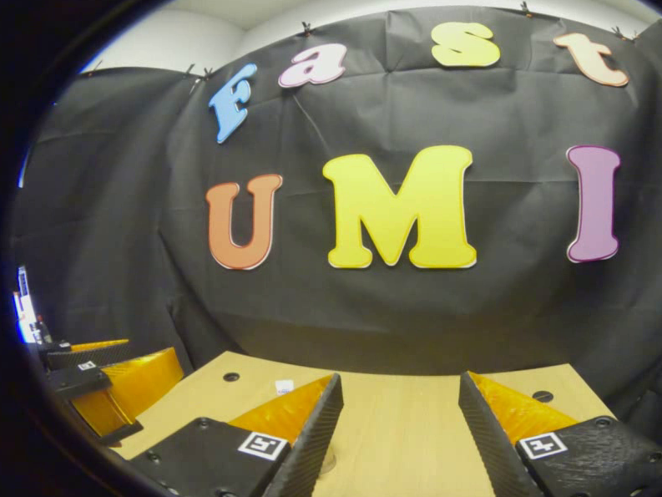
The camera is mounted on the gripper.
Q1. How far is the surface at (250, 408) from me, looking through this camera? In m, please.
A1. Roughly 0.55 m.

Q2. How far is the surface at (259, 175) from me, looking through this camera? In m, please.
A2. Roughly 0.76 m.

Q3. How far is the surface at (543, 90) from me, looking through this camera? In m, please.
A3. Roughly 0.41 m.

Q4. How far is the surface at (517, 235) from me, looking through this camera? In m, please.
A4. Roughly 0.47 m.

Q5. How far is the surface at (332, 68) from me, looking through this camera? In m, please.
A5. Roughly 0.66 m.

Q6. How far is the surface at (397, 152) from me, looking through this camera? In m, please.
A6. Roughly 0.58 m.

